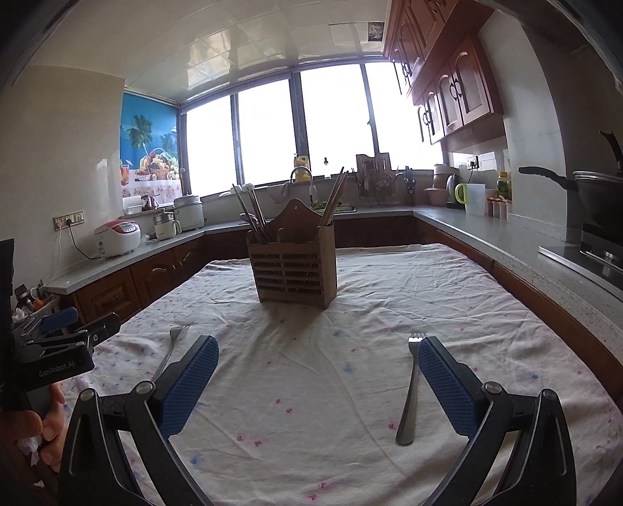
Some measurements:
Question: Camera-to-fork at (405, 433) range in cm? Use a full sentence.
Answer: The range from the camera to the fork at (405, 433) is 15.7 centimetres.

Question: the depth at the cloth at (295, 419) in cm? Use a full sentence.
Answer: From the lens, the cloth at (295, 419) is about 19.1 centimetres away.

Question: Please check if the wooden utensil holder at (293, 269)'s width goes beyond 6.8 centimetres.
Answer: Yes

Question: Distance between the spoon at (176, 331) and the cloth at (295, 419) please
I need it in cm. Use a full sentence.
Answer: Going straight from the spoon at (176, 331) to the cloth at (295, 419) covers 26.3 centimetres.

Question: Quick one: depth of the wooden utensil holder at (293, 269) in cm? Use a full sentence.
Answer: The wooden utensil holder at (293, 269) has a depth from the camera of 40.8 centimetres.

